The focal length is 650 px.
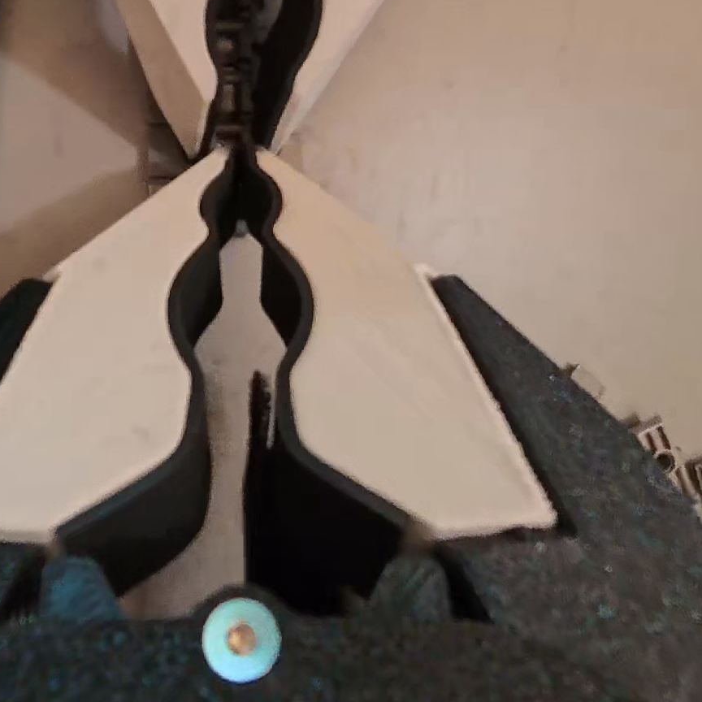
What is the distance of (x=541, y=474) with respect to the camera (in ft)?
0.250

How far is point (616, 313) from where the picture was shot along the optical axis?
0.201 meters

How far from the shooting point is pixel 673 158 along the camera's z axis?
7.87 inches

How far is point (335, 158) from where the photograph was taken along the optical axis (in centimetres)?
16.4

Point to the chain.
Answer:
[241,49]

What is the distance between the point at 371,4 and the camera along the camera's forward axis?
121mm
